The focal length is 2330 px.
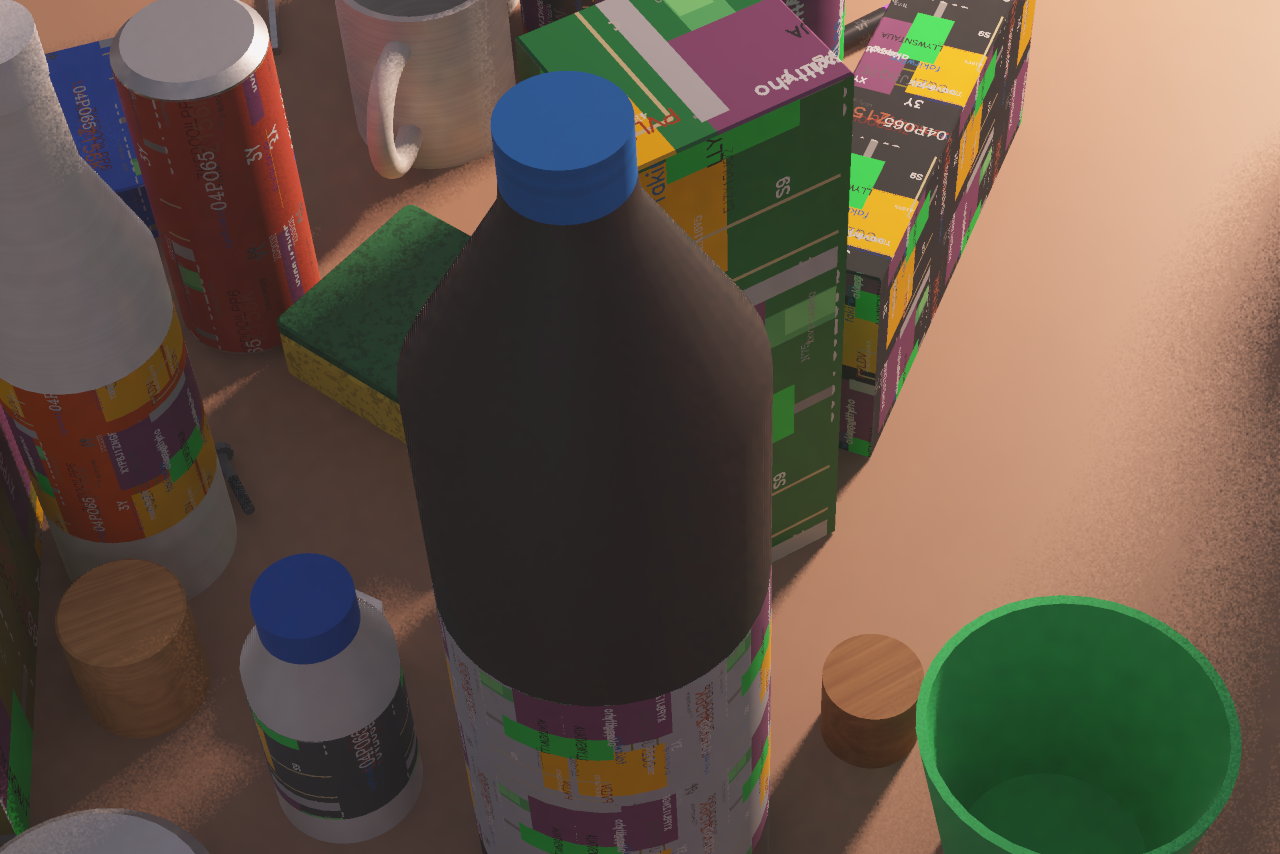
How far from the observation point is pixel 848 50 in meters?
0.95

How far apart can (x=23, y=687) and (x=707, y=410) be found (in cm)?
33.1

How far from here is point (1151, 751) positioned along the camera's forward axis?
2.300 ft

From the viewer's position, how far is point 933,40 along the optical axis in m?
0.82

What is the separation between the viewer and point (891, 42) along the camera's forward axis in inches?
32.25

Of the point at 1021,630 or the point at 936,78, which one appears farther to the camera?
the point at 936,78

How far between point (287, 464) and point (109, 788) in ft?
0.45

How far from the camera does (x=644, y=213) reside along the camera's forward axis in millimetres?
501

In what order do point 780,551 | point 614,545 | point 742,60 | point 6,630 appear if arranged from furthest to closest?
1. point 780,551
2. point 6,630
3. point 742,60
4. point 614,545

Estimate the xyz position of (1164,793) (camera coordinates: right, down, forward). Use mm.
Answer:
(157, 110, 699)

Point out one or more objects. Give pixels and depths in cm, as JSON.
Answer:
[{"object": "bolt", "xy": [232, 476], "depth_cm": 81.7}, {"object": "box", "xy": [920, 180], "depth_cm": 77.5}]

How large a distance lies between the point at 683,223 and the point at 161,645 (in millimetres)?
221

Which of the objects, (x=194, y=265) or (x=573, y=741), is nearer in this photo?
(x=573, y=741)

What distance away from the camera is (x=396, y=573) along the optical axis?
0.80 meters

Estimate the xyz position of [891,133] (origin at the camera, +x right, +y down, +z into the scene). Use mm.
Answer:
(85, -100, 790)

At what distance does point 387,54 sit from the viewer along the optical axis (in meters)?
0.86

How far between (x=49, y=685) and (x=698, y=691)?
0.927 ft

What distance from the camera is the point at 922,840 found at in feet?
2.37
